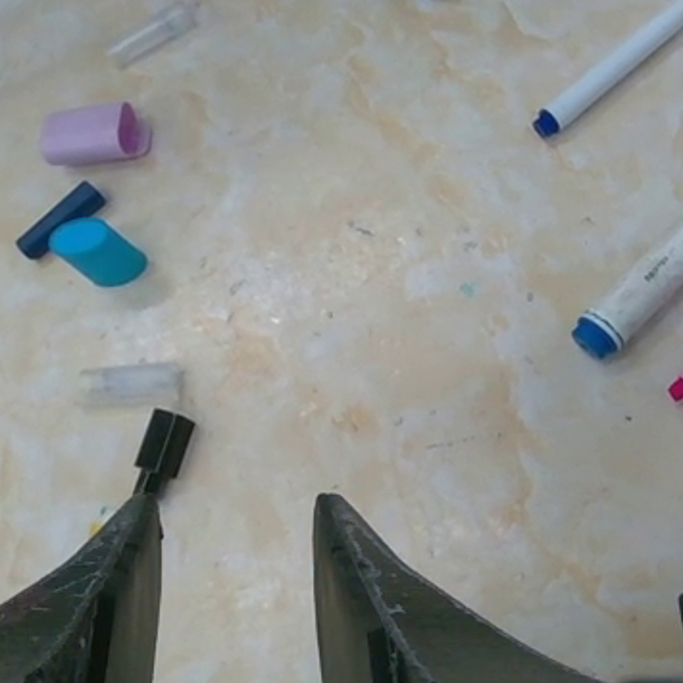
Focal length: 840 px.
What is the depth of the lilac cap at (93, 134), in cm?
35.0
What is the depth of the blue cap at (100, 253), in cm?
32.5
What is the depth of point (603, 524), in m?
0.253
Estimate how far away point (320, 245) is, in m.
0.311
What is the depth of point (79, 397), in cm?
33.2
